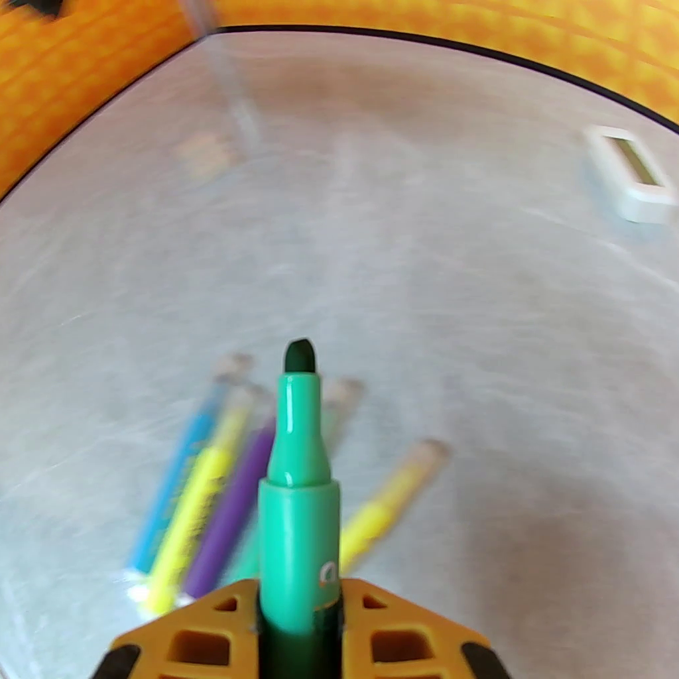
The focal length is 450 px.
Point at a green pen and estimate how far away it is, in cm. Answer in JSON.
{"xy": [298, 493], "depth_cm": 7.0}
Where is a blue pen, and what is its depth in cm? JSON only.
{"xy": [233, 371], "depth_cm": 25.2}
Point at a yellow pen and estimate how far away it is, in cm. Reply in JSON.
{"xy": [377, 517], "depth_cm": 19.3}
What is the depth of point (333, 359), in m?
0.24
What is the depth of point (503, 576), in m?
0.17
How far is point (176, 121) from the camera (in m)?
0.42
